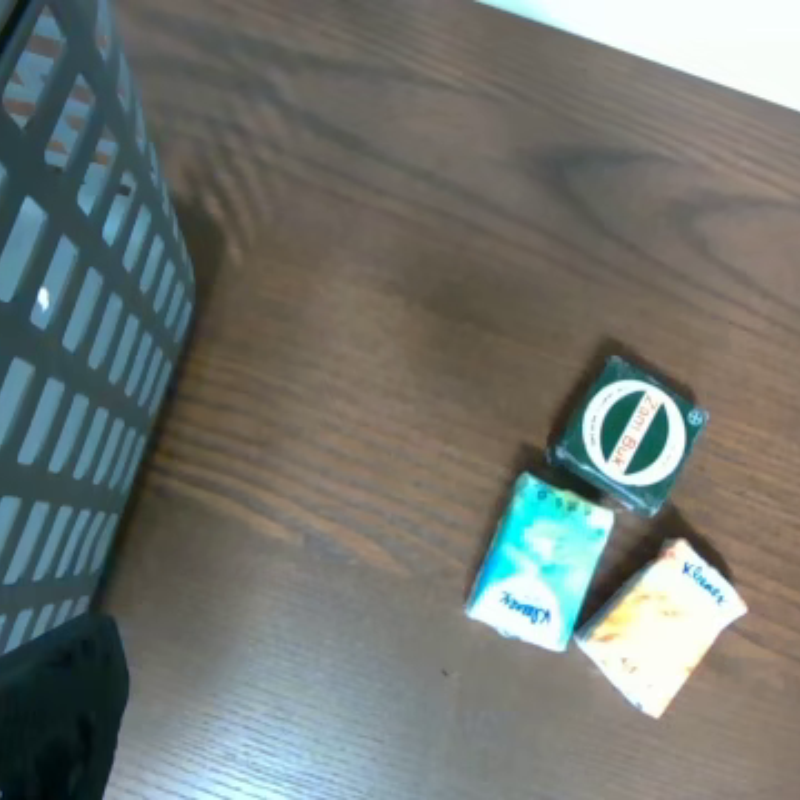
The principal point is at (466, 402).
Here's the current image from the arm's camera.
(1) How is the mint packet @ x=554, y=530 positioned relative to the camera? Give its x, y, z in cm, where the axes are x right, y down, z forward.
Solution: (4.2, 6.4, 35.5)
